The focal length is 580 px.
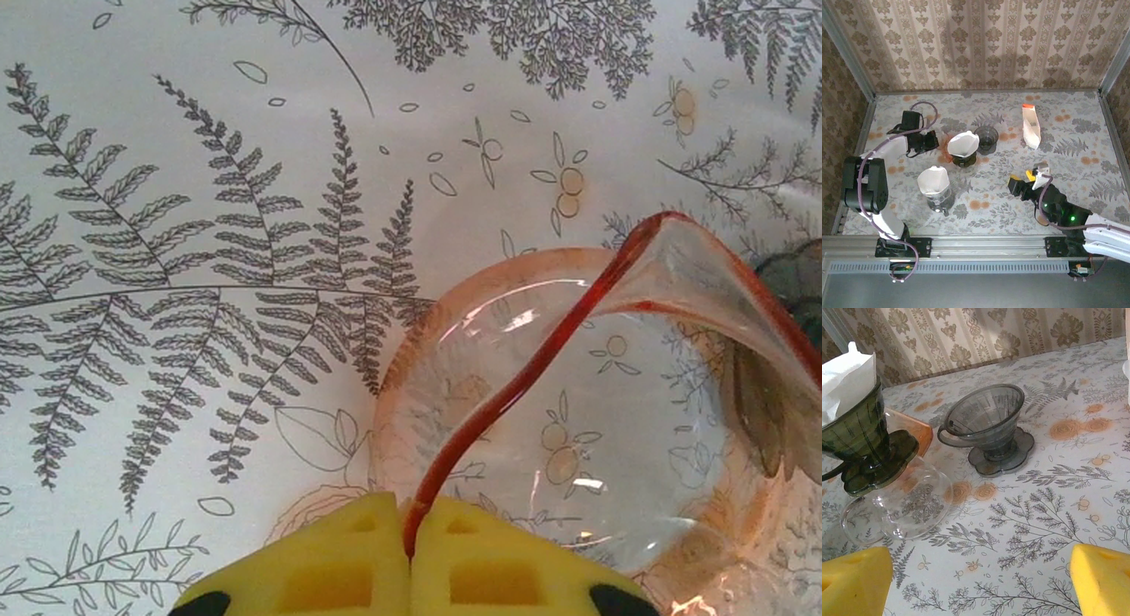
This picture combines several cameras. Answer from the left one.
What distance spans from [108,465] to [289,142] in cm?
9.1

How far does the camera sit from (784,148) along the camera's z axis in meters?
0.238

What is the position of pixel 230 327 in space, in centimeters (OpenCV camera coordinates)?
(-4.5, 0.5, 14.3)

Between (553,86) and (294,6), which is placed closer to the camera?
(294,6)

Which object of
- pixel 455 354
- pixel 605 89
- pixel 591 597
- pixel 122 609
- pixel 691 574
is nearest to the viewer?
pixel 591 597

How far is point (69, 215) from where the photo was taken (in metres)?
0.127

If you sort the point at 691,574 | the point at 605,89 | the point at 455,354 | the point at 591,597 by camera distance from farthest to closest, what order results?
the point at 691,574 → the point at 605,89 → the point at 455,354 → the point at 591,597

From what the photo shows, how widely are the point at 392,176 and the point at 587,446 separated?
0.366 feet

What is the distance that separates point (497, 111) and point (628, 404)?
0.361 ft

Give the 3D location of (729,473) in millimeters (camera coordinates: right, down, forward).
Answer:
(125, 65, 225)

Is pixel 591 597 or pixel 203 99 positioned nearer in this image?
pixel 591 597

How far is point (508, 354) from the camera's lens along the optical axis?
0.175m

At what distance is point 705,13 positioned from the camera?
0.215 metres

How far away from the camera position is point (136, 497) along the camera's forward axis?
0.441 feet

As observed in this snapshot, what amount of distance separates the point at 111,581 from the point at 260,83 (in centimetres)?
12.7

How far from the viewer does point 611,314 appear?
0.198m

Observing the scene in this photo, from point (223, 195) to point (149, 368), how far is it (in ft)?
0.150

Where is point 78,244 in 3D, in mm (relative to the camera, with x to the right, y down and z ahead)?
(-75, -14, 128)

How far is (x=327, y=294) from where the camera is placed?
154mm

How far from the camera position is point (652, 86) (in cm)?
20.4

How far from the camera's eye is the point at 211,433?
14.2 centimetres

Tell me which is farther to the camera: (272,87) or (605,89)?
(605,89)

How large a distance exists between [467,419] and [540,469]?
0.038 metres
